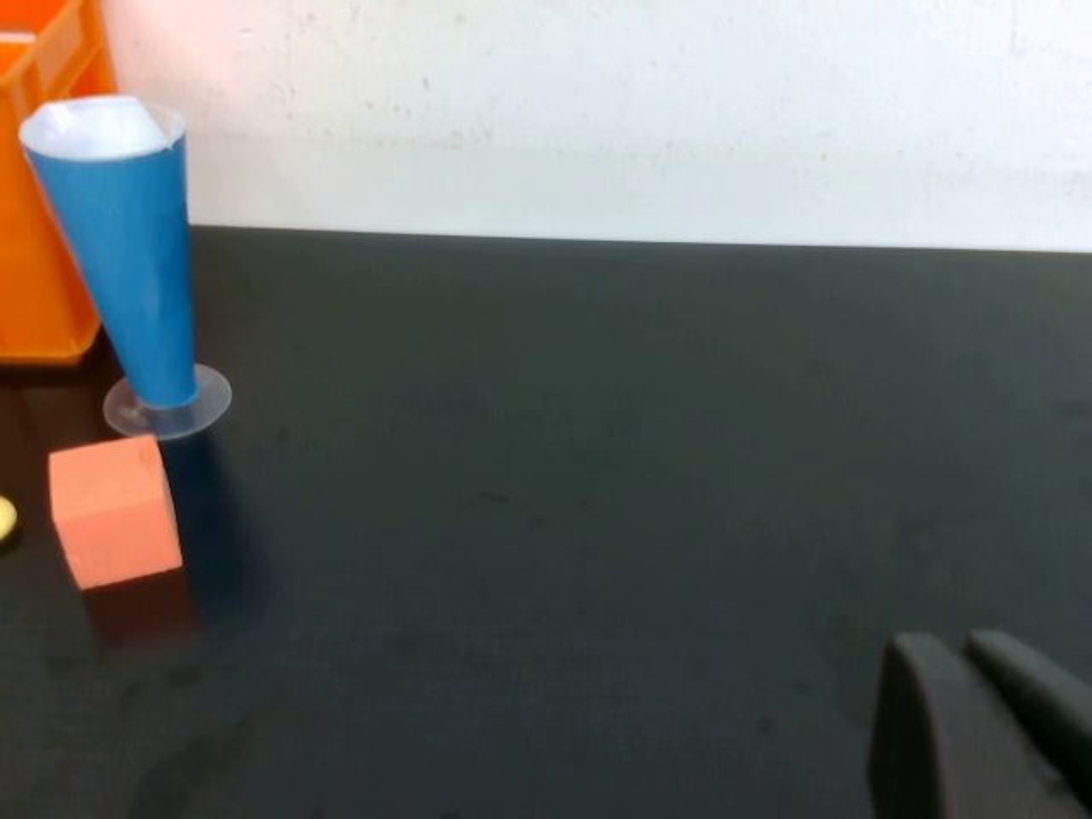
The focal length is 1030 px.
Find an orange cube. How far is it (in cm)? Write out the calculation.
Pixel: (111, 504)
Edges: (98, 444), (127, 580)
Apparent span = √((127 − 98)² + (580 − 444)²) = 139 px
Real span ≈ 5.1 cm
Depth = focal length × real span / apparent span = 1030 × 5.1 / 139 = 37.8 cm
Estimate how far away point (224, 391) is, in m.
0.473
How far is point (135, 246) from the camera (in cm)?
39.7
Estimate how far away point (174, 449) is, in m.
0.442
